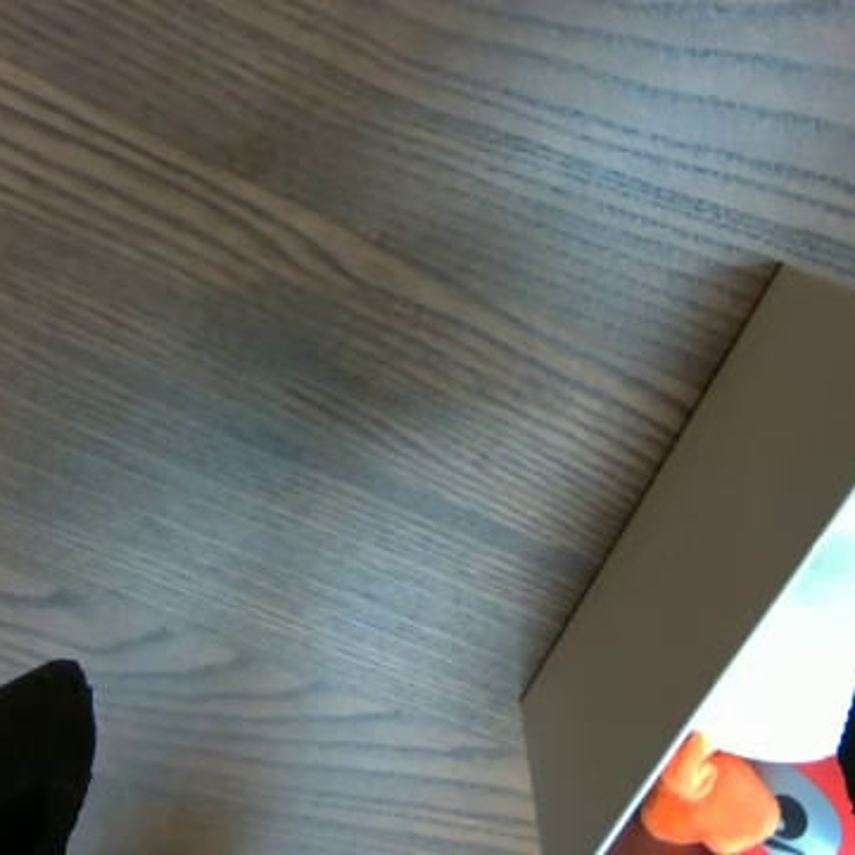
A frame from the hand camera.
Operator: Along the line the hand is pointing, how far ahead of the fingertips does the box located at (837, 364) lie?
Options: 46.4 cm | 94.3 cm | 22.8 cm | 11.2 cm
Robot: 11.2 cm
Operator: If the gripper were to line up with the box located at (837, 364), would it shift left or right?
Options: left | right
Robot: right
